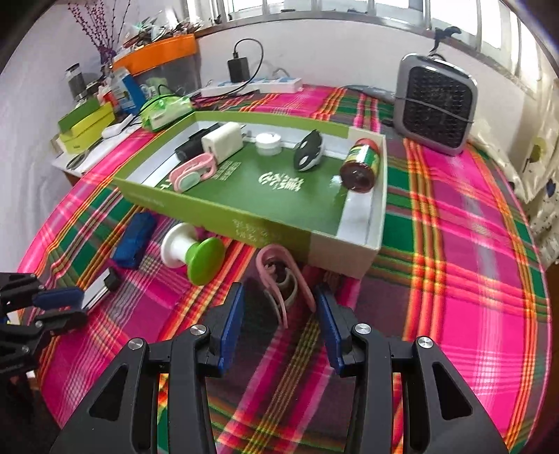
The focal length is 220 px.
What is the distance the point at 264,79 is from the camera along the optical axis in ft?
1.384

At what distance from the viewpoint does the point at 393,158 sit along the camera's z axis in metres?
0.216

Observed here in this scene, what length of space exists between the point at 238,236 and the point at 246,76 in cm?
48.6

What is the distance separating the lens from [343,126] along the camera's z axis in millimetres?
193

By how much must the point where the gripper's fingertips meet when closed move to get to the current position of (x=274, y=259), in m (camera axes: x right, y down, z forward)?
(-0.003, -0.021, 0.004)

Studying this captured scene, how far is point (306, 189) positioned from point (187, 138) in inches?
7.24

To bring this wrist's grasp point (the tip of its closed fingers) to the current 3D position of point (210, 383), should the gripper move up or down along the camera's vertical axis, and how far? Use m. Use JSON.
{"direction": "down", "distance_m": 0.049}

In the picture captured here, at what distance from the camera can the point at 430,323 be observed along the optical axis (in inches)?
4.12

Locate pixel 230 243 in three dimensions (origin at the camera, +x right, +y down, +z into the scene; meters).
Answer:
(-0.036, 0.007, 0.158)

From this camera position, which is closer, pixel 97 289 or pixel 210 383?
pixel 210 383

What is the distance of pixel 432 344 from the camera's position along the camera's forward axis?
0.060 metres

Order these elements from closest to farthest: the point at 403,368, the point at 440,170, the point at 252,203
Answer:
the point at 403,368 < the point at 252,203 < the point at 440,170

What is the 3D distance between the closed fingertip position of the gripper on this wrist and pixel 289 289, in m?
0.007

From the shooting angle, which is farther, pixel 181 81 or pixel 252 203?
pixel 181 81

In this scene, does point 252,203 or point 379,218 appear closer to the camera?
point 379,218

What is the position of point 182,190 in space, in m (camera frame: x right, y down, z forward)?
(-0.089, -0.040, 0.184)

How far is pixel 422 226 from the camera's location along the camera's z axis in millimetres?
153

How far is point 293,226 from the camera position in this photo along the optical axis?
115mm

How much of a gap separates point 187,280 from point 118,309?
0.219 ft

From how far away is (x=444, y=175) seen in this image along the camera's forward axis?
0.639 ft

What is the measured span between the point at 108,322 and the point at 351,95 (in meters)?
0.553

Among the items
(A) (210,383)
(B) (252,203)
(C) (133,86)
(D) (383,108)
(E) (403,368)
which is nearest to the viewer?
(E) (403,368)

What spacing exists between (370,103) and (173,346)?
1.589ft

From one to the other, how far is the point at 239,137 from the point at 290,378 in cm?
22.1

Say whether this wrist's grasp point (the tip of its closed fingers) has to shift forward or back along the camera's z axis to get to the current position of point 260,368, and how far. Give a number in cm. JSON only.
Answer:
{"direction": "back", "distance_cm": 2.6}

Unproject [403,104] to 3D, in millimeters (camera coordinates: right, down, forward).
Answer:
(165, -171, 211)

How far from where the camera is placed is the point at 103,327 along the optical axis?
11.6cm
